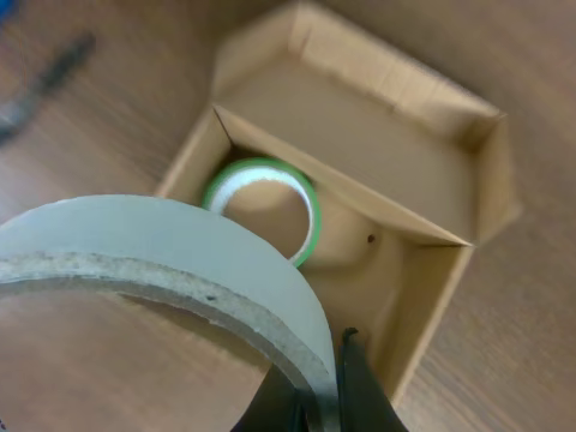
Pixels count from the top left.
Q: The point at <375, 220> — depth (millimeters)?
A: ~332 mm
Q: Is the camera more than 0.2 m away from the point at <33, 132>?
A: Yes
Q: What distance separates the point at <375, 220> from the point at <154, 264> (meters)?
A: ~0.288 m
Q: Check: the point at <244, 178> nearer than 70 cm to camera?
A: Yes
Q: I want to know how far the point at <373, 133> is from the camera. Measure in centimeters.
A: ~30.0 cm
